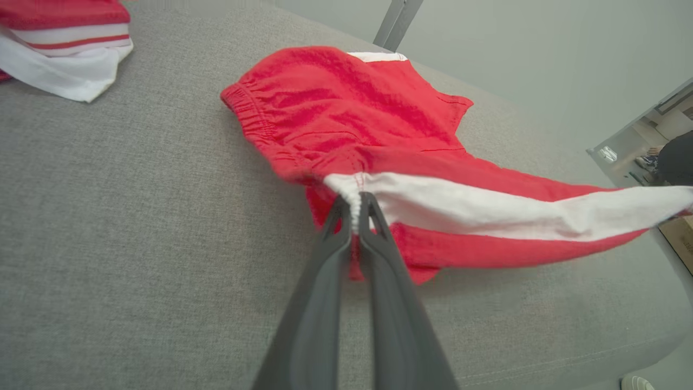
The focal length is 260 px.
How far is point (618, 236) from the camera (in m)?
0.158
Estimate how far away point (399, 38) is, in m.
0.735
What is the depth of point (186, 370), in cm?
13.8
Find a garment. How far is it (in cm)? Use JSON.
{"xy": [350, 123], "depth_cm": 23.1}
